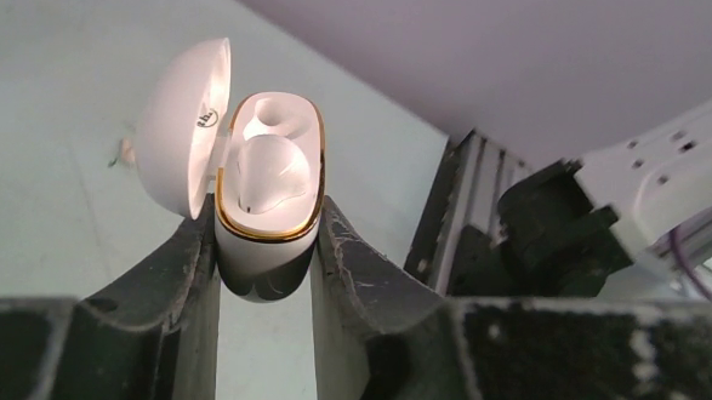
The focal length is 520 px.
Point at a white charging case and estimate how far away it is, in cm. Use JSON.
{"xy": [260, 156], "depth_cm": 10.5}
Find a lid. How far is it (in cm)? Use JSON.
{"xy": [184, 110], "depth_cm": 10.2}
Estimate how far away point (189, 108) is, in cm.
10.3
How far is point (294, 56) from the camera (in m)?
0.670
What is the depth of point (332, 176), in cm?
52.4
